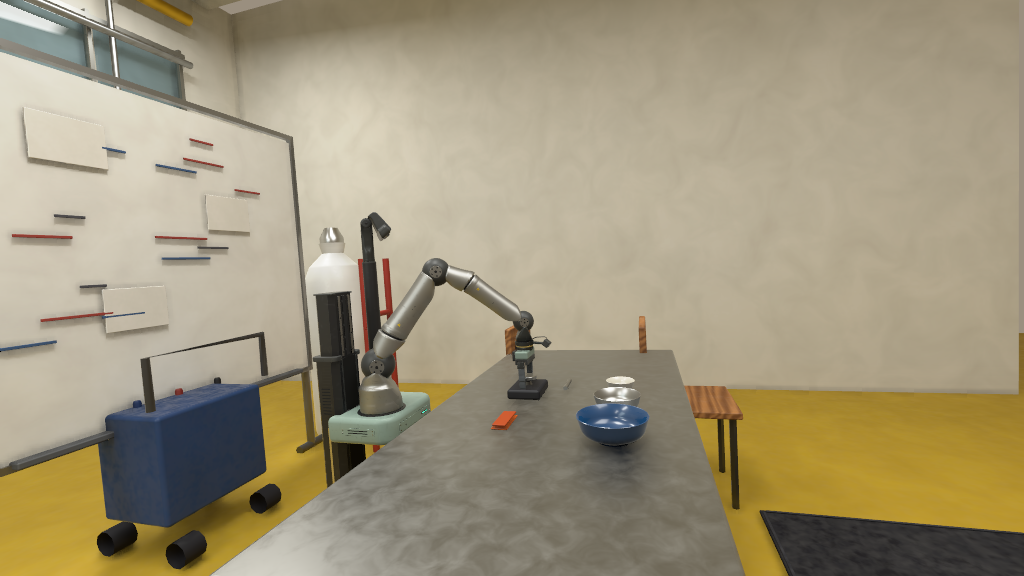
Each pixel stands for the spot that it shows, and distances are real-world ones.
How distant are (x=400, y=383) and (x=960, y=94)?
5.55 m

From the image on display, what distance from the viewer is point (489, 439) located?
1.24 metres

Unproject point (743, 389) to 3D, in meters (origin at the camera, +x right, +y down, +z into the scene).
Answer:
(2.078, 0.911, 3.994)

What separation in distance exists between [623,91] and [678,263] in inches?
65.58

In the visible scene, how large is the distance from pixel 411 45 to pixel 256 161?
2550 mm

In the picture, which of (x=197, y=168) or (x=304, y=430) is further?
(x=304, y=430)

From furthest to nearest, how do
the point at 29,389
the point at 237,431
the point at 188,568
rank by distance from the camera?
the point at 237,431 → the point at 188,568 → the point at 29,389

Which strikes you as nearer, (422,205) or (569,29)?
(569,29)

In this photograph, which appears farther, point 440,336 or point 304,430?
point 440,336

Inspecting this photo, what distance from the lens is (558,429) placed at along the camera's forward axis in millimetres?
1282

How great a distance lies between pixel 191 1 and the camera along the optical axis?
4809mm

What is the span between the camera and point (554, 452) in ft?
3.71

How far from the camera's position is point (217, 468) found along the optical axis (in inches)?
86.13

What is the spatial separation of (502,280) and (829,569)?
11.012ft

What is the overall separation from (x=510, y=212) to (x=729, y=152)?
2.05 meters

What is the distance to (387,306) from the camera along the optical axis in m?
3.34

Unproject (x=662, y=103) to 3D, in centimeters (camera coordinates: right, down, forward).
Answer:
(136.0, -166.8, 402.3)

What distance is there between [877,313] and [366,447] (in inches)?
165.31

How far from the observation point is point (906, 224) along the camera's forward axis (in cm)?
357.9

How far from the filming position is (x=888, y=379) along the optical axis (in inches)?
145.17

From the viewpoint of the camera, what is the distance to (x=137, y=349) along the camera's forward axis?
2.16 metres

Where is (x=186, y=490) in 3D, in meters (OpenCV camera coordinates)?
(-1.490, 0.927, 2.038)

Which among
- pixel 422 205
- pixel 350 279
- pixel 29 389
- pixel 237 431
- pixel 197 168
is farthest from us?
pixel 422 205
